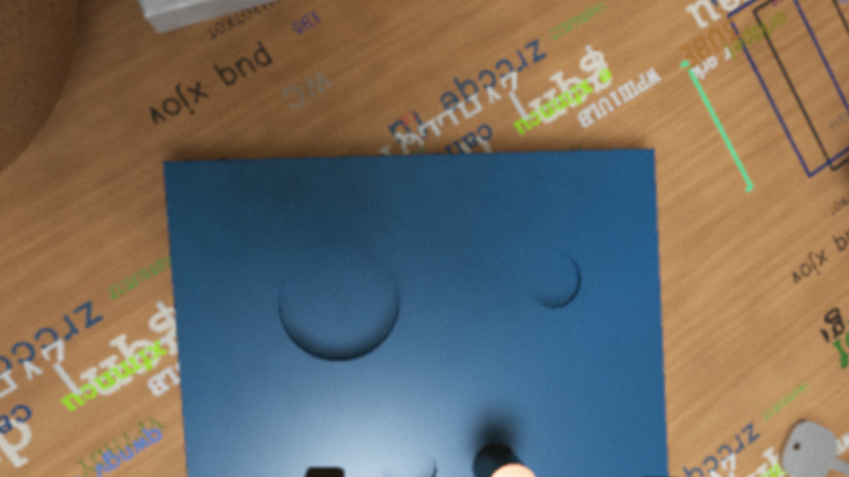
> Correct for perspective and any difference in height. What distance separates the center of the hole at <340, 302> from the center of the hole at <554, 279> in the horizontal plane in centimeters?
8.4
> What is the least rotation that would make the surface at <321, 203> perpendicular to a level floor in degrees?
90
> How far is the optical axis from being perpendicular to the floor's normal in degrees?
82
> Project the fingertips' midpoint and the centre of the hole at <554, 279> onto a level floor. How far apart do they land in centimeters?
6.6
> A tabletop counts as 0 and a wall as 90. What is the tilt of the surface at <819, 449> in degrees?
0
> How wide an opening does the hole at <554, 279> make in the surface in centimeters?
2.3
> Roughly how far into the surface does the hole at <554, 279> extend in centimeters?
0.3
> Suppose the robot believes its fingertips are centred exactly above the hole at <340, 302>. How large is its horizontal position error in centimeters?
4.9
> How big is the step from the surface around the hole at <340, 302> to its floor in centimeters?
0.7
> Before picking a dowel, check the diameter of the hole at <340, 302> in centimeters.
4.4
